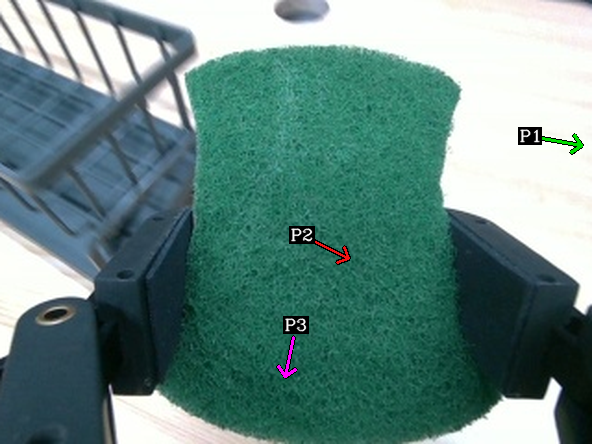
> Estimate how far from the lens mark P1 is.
0.268 m
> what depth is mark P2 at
0.081 m
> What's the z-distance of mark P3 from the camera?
0.079 m
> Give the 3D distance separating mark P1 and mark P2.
0.263 m
